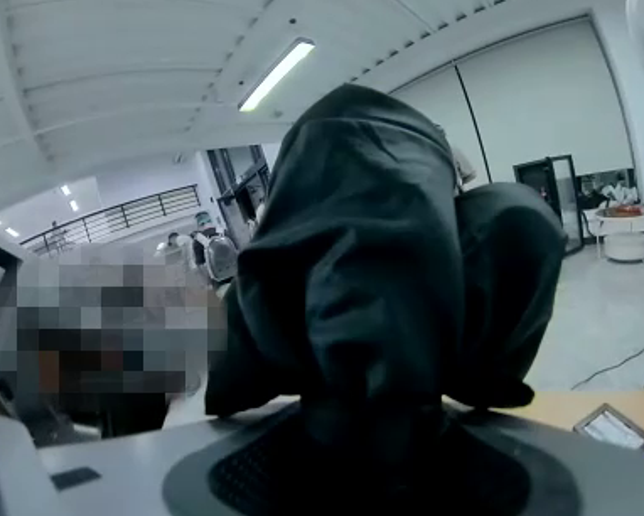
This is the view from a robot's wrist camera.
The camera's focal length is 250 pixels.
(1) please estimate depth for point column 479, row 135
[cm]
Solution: 263.6 cm
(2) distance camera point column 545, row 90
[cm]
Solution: 191.4 cm
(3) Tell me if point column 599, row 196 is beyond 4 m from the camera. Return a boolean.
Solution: False
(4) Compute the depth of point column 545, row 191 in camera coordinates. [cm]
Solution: 194.7 cm
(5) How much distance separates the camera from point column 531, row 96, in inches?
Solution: 80.7 in
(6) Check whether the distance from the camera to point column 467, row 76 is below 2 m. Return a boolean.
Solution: False
